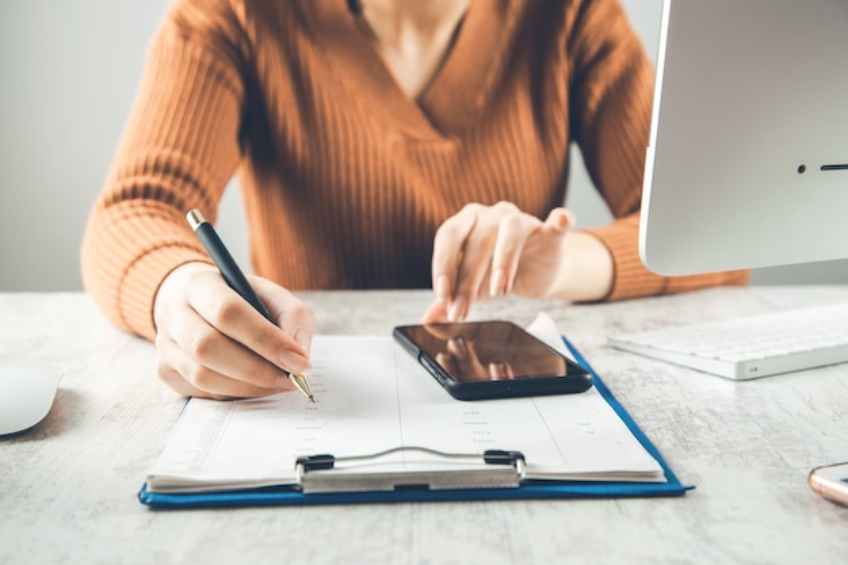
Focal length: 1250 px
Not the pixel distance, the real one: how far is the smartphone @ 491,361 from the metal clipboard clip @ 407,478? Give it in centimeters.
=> Roughly 14.6 cm.
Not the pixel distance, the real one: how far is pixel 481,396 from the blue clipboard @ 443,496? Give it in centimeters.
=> Roughly 10.2 cm.
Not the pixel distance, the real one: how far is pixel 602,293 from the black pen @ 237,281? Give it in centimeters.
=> Roughly 31.6 cm.
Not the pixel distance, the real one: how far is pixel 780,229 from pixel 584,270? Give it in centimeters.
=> Roughly 18.7 cm.
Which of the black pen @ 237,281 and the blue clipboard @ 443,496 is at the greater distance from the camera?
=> That's the black pen.
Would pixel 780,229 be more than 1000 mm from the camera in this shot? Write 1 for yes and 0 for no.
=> 0
